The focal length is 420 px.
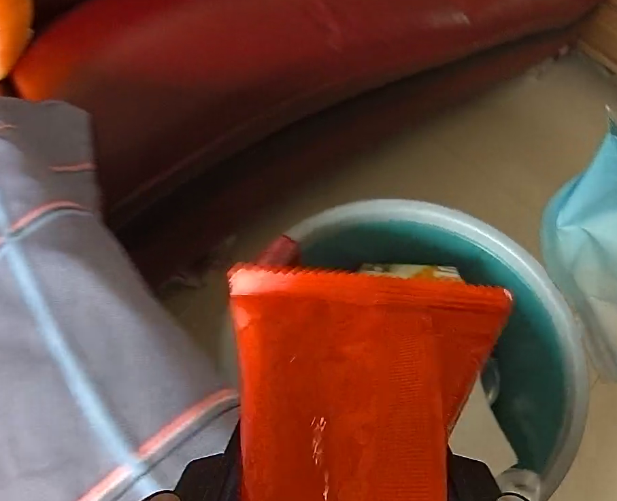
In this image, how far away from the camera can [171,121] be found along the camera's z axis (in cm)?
43.2

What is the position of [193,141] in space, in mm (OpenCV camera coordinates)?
(-130, -127, 455)

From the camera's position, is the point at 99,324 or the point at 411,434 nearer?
the point at 411,434

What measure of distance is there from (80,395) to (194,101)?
1.221 ft

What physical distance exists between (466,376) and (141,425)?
0.13 meters

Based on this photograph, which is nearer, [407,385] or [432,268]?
[407,385]

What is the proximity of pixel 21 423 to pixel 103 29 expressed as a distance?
0.59 meters

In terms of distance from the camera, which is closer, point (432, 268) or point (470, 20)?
point (432, 268)

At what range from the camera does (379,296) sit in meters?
0.10

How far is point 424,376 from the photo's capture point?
8.9 centimetres

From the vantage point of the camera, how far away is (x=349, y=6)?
0.55m

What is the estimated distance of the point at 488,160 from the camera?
97.9 centimetres

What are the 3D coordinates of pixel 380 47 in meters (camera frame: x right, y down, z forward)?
(0.101, -0.307, 0.567)

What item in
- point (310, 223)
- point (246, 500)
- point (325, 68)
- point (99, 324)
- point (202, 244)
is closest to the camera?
point (246, 500)

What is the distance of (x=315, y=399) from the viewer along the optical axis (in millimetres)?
87

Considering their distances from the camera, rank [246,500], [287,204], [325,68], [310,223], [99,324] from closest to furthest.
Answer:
[246,500], [99,324], [310,223], [325,68], [287,204]

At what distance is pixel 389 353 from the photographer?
0.305ft

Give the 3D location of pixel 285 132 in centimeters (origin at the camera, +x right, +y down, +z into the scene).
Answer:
(-3.3, -16.7, 57.1)

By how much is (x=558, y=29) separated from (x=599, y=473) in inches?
48.29

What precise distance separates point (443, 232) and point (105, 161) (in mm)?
334

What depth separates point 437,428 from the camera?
81 mm

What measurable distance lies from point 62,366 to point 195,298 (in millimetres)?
573

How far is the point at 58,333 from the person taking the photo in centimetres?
17.1
